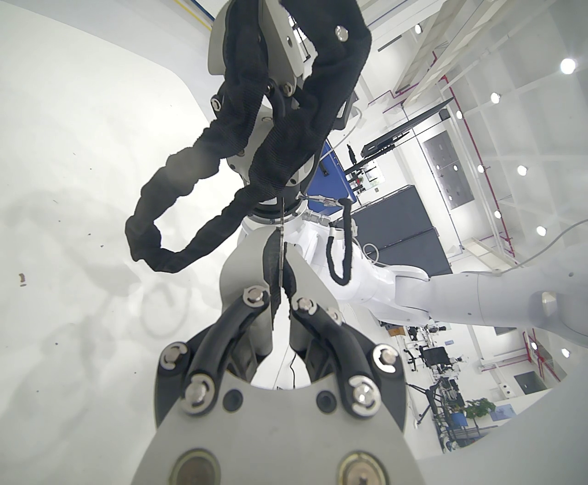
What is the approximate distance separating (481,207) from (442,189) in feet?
3.494

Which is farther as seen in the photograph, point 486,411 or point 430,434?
point 486,411

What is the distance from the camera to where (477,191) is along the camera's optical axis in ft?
17.252

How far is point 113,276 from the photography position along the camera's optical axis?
240mm

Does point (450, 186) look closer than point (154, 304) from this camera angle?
No

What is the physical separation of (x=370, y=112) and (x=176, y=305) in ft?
22.899

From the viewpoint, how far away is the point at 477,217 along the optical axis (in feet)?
17.859

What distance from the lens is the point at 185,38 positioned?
2.277 meters

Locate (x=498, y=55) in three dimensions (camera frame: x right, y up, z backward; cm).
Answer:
(369.1, 324.6, -323.4)

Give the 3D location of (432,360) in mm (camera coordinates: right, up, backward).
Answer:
(3595, -2705, -5000)

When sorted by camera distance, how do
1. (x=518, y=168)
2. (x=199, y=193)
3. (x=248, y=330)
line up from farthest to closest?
1. (x=518, y=168)
2. (x=199, y=193)
3. (x=248, y=330)

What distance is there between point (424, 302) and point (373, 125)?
6.719 metres

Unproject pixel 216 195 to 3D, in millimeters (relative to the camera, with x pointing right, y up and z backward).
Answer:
(-141, 112, -481)

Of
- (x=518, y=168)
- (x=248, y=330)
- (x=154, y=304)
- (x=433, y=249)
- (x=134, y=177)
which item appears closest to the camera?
(x=248, y=330)

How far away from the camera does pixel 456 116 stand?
5015mm

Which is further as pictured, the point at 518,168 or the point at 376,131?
the point at 376,131

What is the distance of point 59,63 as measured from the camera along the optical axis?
0.916ft

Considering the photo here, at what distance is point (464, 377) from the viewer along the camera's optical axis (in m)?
4.963

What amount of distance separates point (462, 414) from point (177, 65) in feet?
23.730

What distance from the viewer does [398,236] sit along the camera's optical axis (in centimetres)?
364.7

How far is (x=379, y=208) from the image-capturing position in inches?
144.41

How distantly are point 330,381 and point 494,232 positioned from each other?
295.95 inches

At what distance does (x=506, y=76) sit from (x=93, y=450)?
5.970 metres
